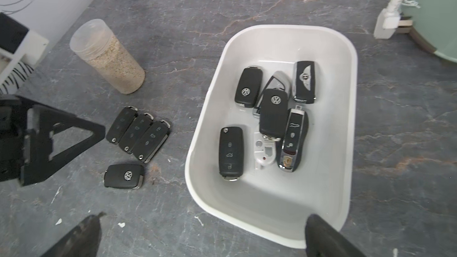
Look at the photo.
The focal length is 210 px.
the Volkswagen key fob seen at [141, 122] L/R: Left
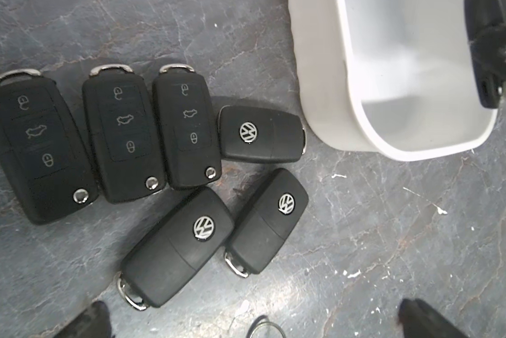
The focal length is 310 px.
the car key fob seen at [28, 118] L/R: Left
